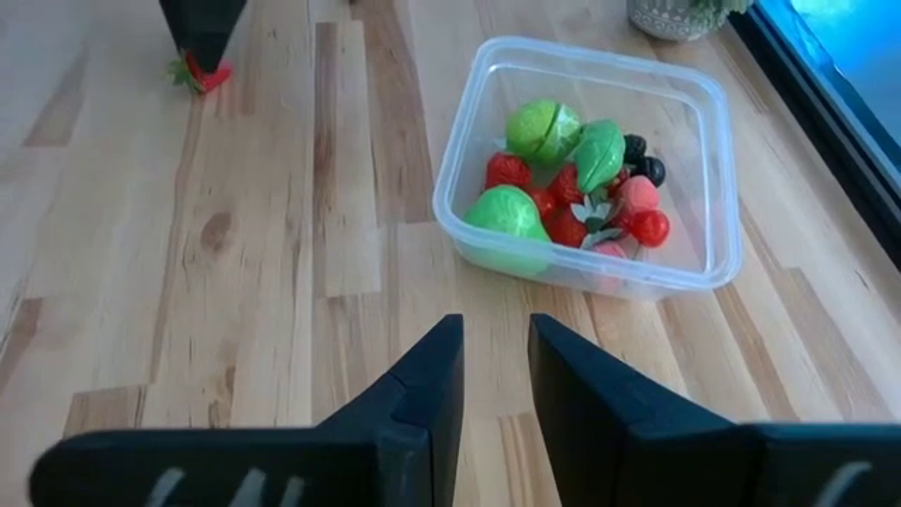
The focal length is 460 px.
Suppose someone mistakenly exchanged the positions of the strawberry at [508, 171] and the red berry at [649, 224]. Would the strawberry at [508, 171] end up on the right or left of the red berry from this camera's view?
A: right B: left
A

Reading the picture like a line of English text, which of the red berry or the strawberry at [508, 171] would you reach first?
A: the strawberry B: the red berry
A

